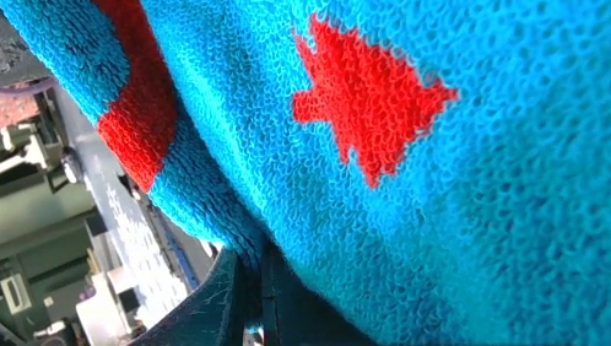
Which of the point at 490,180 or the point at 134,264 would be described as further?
the point at 134,264

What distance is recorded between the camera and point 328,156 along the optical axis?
96mm

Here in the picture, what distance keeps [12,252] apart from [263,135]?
5778 millimetres

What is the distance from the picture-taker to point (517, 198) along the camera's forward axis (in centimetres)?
6.8

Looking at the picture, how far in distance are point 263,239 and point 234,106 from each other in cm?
3.3

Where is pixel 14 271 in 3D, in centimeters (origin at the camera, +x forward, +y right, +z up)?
(503.1, -286.8, -97.0)

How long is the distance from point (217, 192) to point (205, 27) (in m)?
0.039

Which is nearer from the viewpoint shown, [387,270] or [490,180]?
[490,180]

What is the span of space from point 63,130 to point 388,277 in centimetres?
77.4

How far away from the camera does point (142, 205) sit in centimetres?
35.0

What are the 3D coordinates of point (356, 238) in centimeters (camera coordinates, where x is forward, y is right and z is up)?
(9.7, 0.9, -1.2)

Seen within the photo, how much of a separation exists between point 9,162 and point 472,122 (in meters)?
4.013

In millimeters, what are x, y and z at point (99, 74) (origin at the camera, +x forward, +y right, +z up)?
(124, -49, 24)

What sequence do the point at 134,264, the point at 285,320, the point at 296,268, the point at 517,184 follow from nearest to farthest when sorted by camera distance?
the point at 517,184
the point at 285,320
the point at 296,268
the point at 134,264

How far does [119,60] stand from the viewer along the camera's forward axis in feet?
0.415

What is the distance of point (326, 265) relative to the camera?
0.103 meters

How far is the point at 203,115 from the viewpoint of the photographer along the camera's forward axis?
124 mm

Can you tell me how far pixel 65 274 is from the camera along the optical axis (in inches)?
198.28

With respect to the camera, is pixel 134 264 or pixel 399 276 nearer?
pixel 399 276

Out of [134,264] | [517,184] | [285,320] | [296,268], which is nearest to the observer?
[517,184]

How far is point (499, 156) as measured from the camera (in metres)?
0.068

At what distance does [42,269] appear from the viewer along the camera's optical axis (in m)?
5.040

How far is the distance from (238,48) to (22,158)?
3888 mm
